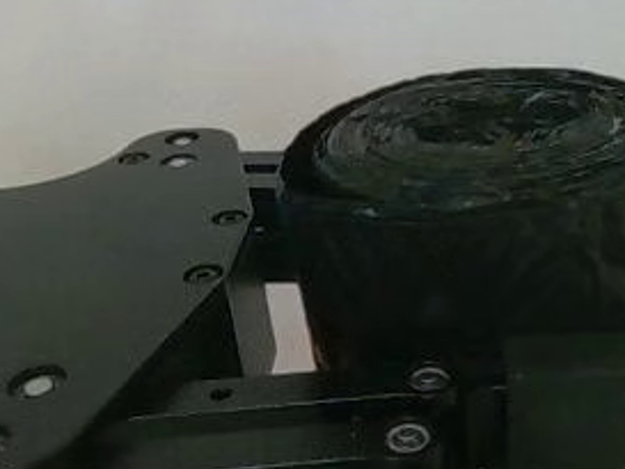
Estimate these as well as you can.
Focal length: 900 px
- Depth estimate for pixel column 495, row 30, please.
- 9.7in
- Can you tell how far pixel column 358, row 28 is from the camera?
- 11.1in
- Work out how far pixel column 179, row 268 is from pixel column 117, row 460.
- 1.3in
